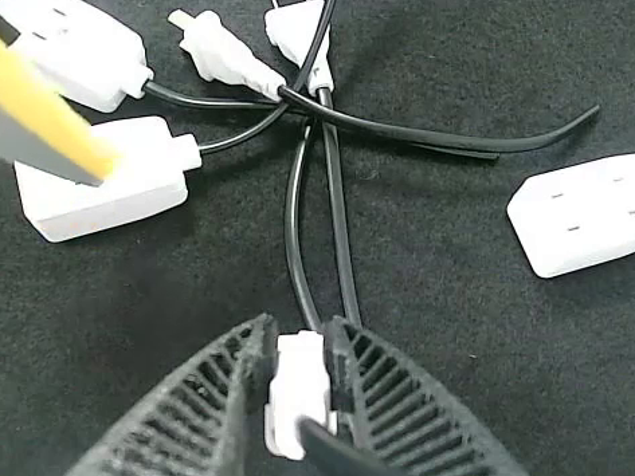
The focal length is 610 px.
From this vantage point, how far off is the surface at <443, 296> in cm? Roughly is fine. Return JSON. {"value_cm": 20}
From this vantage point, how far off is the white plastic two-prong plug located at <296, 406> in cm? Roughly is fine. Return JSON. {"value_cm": 12}
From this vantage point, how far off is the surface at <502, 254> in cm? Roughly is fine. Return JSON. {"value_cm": 20}
